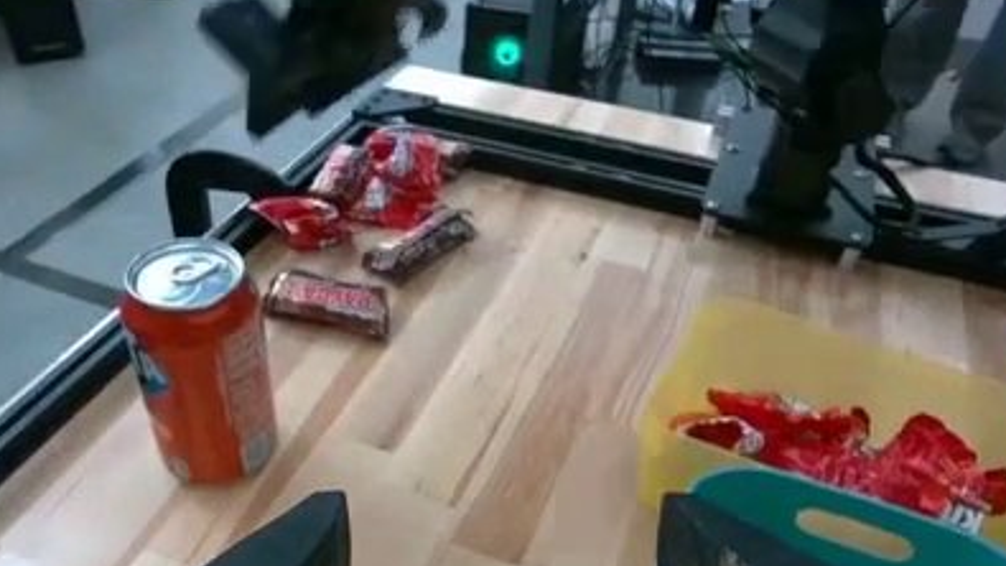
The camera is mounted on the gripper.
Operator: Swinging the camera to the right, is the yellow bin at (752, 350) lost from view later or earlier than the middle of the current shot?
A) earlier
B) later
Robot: B
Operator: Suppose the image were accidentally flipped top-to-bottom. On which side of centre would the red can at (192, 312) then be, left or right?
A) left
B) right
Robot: A
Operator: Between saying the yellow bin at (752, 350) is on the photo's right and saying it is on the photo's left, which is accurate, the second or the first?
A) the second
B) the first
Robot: B
